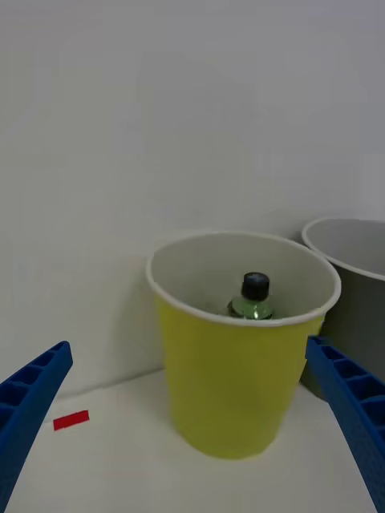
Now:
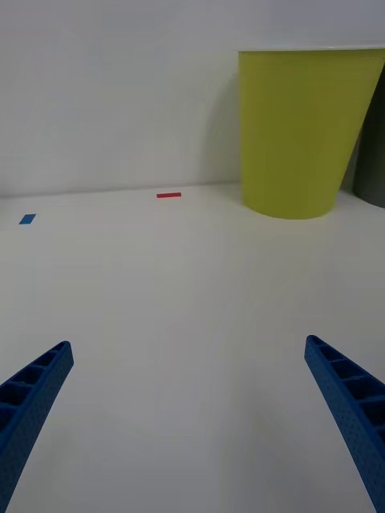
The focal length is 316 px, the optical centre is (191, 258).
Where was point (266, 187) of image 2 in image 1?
[206, 431]
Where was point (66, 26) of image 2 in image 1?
out of view
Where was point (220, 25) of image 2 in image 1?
[123, 221]
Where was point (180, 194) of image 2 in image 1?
[86, 414]
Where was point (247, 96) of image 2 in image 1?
[170, 339]
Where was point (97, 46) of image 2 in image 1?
out of view
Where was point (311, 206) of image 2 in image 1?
[263, 441]
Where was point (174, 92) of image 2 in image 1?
[67, 298]
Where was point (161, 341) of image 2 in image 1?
out of view
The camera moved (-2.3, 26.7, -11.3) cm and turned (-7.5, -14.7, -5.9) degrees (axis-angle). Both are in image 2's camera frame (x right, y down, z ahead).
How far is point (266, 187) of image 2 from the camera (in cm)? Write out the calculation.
Same point in image 1: (206, 431)
Lens distortion: small
Without the rotation = (206, 431) rotated by (7.5, 14.7, 5.9) degrees = (271, 391)
Shift in y = 391 - 187 = 204 px
Pixels from centre = 391 - 258 = 133 px
Depth = (focal length * move down - pixels from centre * move ahead) / shift = (316 * 26.7 - 133 * (-11.3)) / 204 = (8437.2 - (-1502.9)) / 204 = 9940.1 / 204 = 48.7 cm
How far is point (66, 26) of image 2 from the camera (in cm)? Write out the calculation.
Same point in image 1: out of view, so can't triangulate
Depth by eye ~ 46.7 cm
